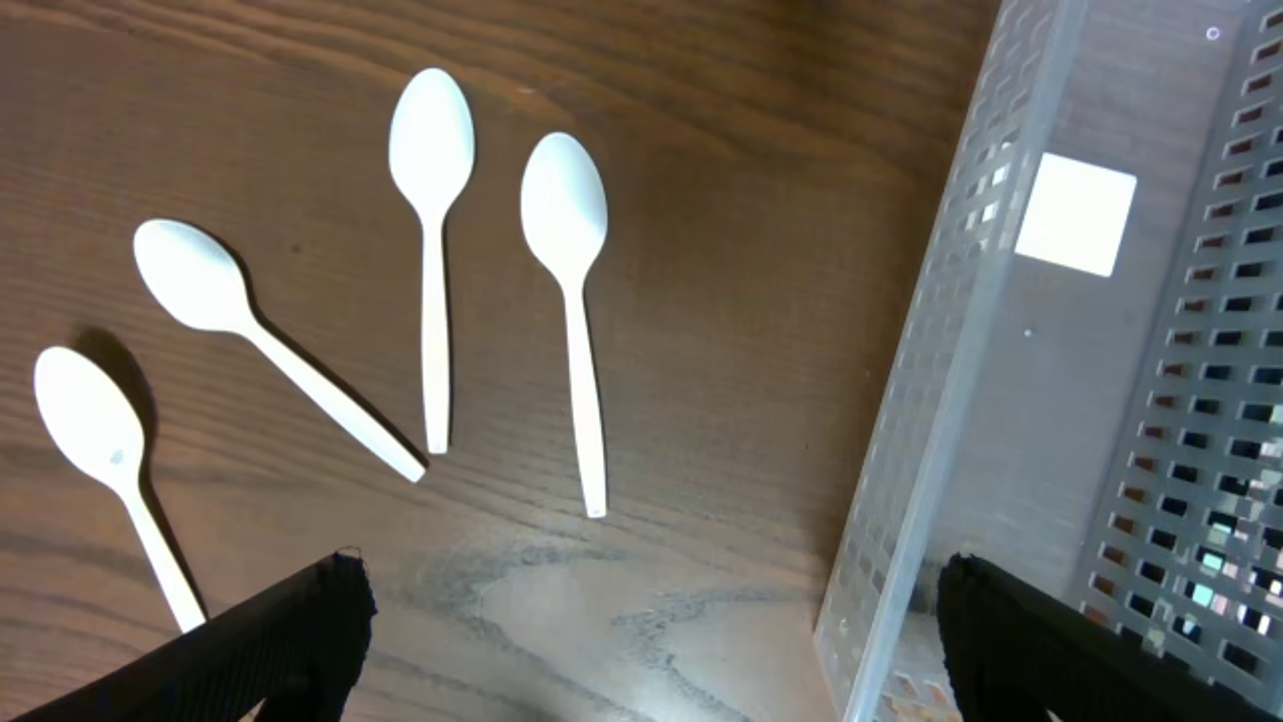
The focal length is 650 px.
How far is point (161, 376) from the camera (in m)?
0.289
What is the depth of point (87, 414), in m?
0.280
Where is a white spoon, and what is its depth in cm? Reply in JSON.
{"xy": [430, 143], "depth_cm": 28.2}
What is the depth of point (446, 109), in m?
0.282
